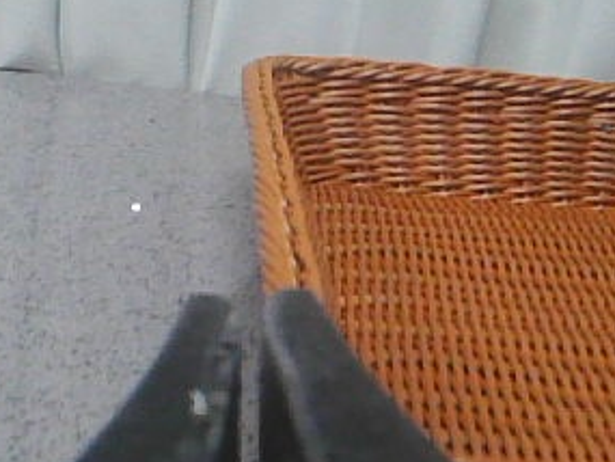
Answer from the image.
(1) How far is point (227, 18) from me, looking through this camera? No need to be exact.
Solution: 65 cm
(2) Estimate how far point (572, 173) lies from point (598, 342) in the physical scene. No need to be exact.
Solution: 15 cm
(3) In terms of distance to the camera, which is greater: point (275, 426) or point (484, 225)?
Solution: point (484, 225)
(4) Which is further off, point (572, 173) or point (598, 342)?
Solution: point (572, 173)
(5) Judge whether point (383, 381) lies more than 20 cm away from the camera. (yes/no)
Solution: yes
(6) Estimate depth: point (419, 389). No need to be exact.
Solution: 36 cm
